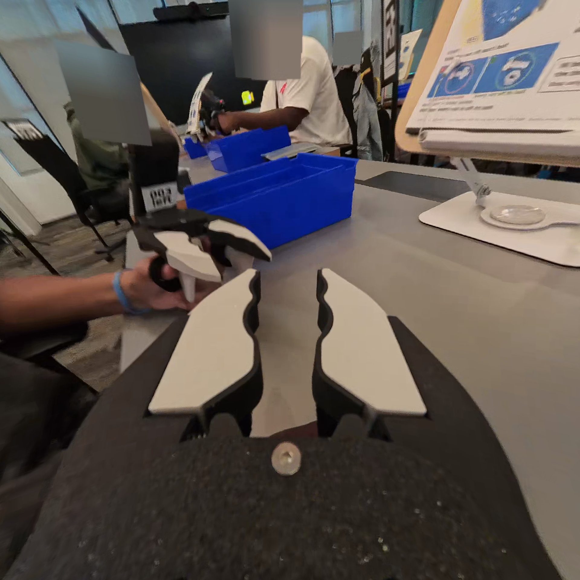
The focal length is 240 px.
please estimate depth for the point at column 453, row 238
(in m) Leave out the unit.
0.364

Determine whether the point at column 200, row 333 is positioned farther from the camera than the point at column 324, row 14. Yes or no?
no

The point at column 313, row 196 and the point at column 90, row 369: which is further from the camera?
point at column 90, row 369

What is the depth value of the point at column 371, row 68? (in m) Leave out the unit.
1.149

I'd like the distance from the camera to the point at column 127, row 280. (in m) Leave out the unit.
0.313

